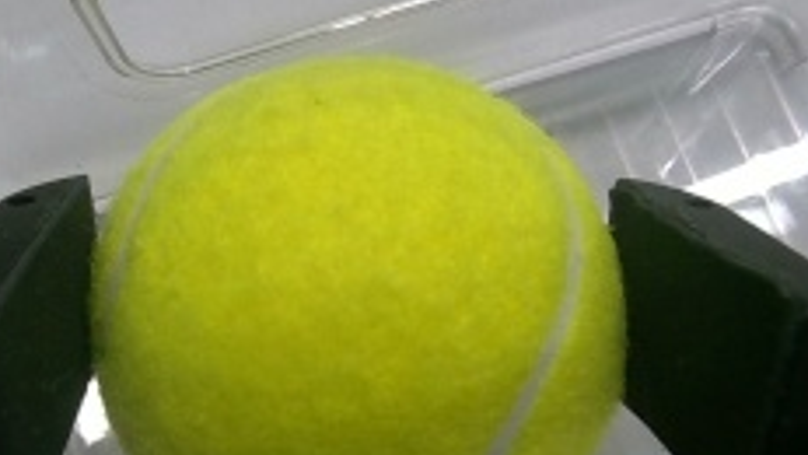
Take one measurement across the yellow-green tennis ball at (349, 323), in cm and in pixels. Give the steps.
True span: about 6.8 cm
Endpoints: (101, 385), (614, 257)
Apparent span = sqrt((614 - 101)^2 + (385 - 257)^2) = 529 px
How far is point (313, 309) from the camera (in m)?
0.084
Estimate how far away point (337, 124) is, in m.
0.091
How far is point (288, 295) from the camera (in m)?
0.084
